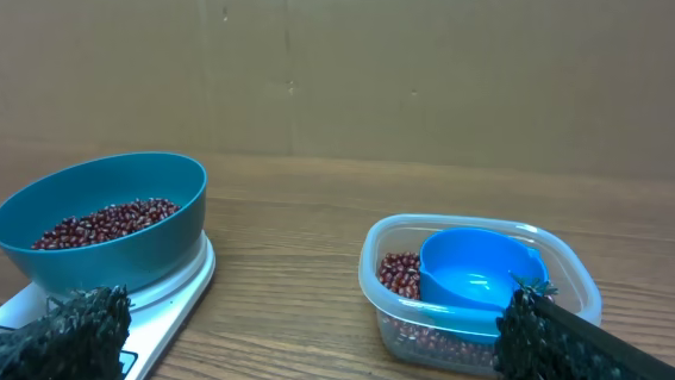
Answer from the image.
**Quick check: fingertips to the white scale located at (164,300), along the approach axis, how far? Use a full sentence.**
Along where the gripper points, the separation between its tips and the white scale located at (164,300) is 17.3 cm.

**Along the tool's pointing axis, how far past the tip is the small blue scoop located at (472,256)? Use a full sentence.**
For the fingertips to be even with the small blue scoop located at (472,256), the arm must advance 18.4 cm.

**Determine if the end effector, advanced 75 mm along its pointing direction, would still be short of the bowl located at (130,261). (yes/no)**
yes

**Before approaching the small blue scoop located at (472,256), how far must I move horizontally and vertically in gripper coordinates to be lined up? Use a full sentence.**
It's 12.3 cm right and 12.6 cm down in the gripper's frame.

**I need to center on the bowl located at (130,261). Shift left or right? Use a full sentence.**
To bring the tool in line with the bowl located at (130,261), nudge it left.

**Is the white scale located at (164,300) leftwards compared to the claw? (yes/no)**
yes

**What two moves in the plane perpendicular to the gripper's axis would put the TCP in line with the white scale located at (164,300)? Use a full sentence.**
It's 13.1 cm left and 16.5 cm down in the gripper's frame.

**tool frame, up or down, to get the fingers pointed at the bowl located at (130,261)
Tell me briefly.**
Shift down.

